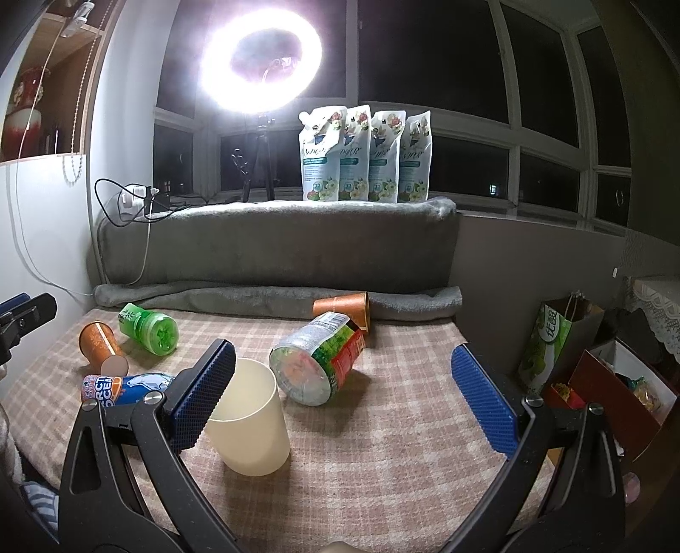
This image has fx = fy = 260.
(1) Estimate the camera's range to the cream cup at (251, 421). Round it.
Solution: 15 centimetres.
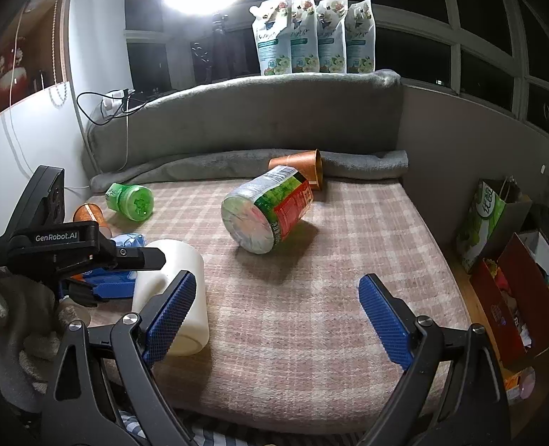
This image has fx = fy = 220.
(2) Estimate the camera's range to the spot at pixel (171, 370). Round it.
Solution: 15 centimetres.
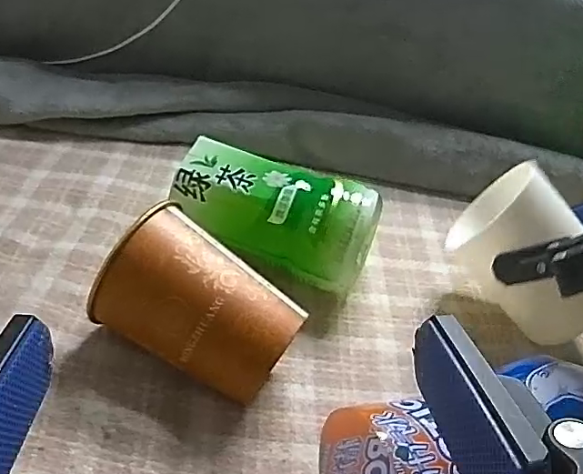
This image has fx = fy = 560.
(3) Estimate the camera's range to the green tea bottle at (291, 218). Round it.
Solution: 30 centimetres.
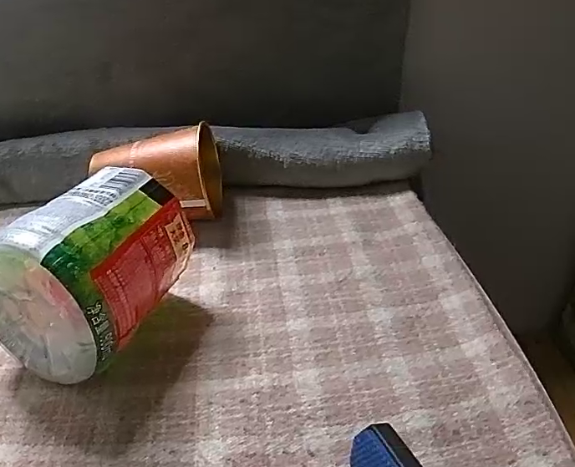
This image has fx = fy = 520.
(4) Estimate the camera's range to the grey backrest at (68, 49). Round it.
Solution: 37 centimetres.
